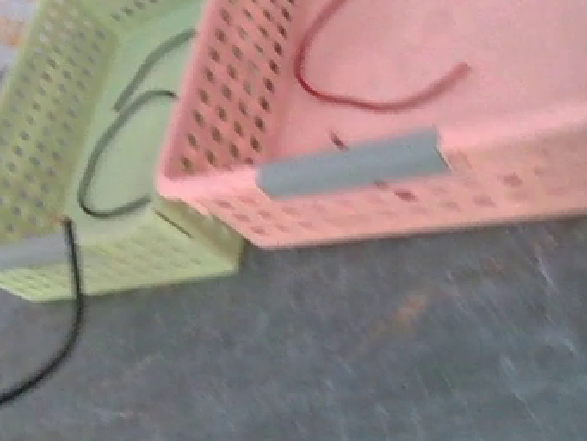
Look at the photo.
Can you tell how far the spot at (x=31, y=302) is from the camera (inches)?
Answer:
19.2 in
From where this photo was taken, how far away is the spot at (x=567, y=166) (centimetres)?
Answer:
26.1 cm
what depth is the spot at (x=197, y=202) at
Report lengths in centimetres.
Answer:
32.9 cm
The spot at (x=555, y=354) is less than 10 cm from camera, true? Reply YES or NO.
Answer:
NO
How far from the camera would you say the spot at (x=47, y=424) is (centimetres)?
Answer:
41.4 cm
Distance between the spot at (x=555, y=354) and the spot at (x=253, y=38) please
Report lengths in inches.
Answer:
9.7 in
